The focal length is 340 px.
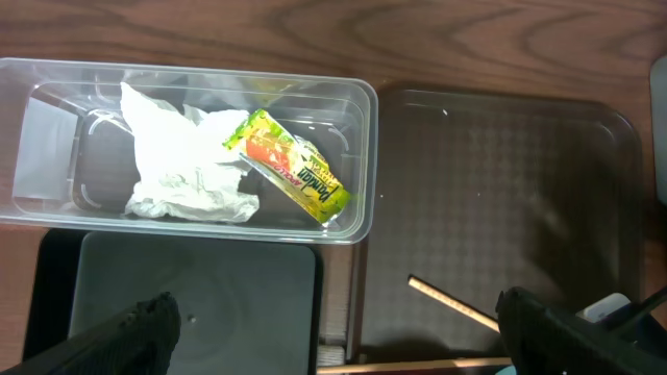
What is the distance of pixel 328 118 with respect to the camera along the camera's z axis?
0.358 m

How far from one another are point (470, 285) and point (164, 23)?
0.452m

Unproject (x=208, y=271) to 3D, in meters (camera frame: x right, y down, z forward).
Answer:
(-0.133, 0.087, 0.354)

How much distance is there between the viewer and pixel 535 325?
3.14 inches

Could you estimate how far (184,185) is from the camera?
34.2 centimetres

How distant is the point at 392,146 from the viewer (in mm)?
372

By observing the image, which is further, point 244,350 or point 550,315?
point 244,350

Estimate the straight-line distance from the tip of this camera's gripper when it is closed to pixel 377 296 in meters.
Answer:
0.275

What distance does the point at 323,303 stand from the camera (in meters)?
0.353

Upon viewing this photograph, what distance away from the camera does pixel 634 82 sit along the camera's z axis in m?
0.386

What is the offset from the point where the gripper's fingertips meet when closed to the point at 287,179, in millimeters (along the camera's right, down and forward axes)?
(-49, -42, 253)

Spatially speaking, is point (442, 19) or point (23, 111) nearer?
point (23, 111)

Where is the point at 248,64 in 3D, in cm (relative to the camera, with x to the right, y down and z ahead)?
(-9.9, -14.1, 38.3)

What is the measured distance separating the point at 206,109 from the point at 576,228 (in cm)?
40.7

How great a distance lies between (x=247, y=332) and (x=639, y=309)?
340 millimetres

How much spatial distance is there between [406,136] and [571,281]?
234mm

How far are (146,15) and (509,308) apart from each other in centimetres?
46.3

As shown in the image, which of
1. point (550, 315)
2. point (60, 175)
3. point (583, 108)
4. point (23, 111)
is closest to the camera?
point (550, 315)

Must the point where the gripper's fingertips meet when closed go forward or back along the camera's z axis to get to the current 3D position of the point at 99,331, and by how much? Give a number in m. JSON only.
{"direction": "back", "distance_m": 0.027}

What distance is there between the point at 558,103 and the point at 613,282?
0.668ft

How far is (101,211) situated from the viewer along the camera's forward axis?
360 millimetres

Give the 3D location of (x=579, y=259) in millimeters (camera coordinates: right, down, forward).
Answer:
(263, 77, 361)

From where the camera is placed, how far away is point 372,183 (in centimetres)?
26.5

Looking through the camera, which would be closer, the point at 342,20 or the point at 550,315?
the point at 550,315

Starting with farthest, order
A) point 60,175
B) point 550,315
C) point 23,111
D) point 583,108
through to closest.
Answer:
point 583,108 > point 60,175 > point 23,111 > point 550,315

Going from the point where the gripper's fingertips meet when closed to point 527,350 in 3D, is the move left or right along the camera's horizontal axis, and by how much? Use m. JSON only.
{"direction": "right", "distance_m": 0.049}

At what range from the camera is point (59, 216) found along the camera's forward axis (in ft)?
0.975
